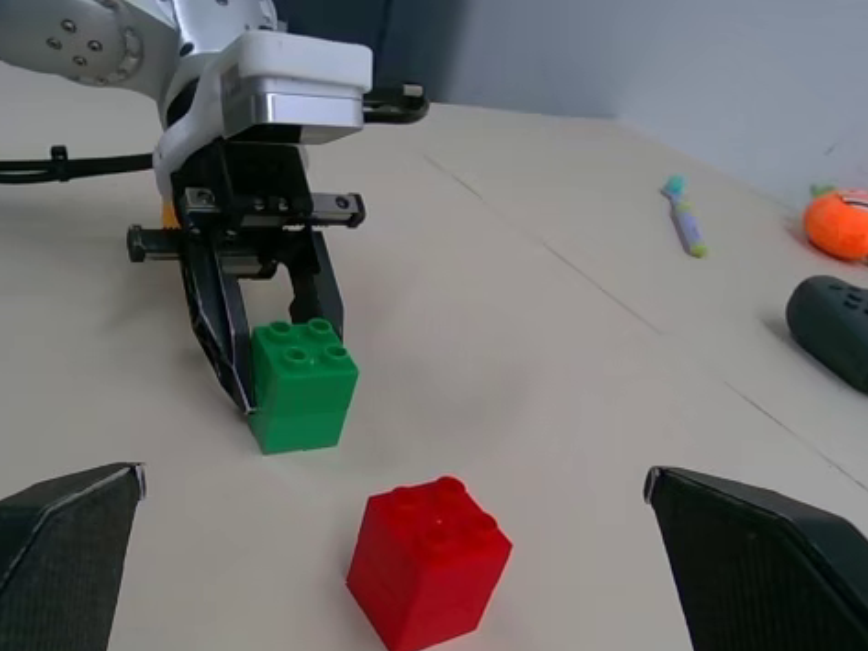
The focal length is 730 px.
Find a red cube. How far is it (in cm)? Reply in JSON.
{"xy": [426, 563], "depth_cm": 18.9}
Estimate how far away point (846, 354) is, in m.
0.423
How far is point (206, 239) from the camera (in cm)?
27.5
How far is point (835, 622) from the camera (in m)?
0.064
